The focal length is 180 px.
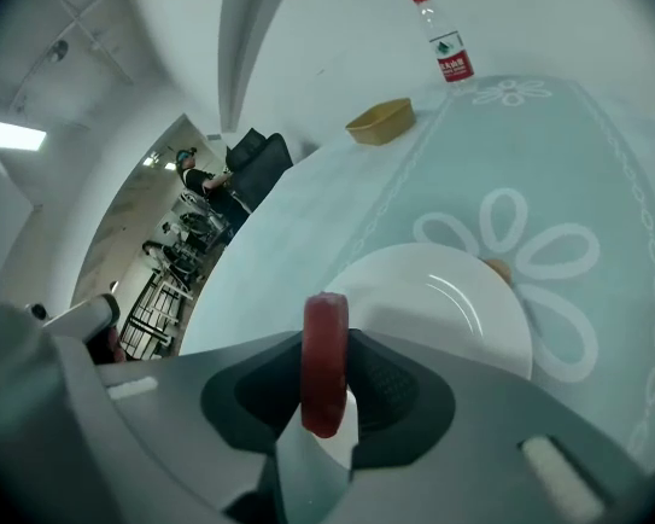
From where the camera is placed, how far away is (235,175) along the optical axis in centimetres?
118.9

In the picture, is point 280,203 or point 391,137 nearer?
point 391,137

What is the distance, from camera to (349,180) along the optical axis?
301 millimetres

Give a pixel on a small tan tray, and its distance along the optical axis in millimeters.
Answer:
[381,122], 264 millimeters

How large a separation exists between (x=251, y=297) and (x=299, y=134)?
1352 mm

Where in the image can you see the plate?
(454,302)

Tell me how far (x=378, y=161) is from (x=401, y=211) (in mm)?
148

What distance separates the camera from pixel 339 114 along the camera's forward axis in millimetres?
746

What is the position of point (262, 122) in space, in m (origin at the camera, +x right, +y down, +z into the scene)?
(-0.627, -1.297, 1.386)

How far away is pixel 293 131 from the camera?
1184mm

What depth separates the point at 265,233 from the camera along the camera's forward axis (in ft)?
1.352

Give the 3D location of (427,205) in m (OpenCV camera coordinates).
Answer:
(0.101, -0.056, 0.164)

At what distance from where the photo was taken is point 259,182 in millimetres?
1209

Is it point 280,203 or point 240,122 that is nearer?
point 280,203

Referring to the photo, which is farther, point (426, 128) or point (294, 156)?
point (294, 156)

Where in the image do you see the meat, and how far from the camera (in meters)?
(322, 364), 0.081 meters

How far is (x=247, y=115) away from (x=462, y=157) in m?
2.086

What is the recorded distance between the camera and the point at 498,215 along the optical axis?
0.361ft

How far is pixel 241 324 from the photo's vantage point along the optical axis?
0.269 metres

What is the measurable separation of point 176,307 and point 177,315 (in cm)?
19.0
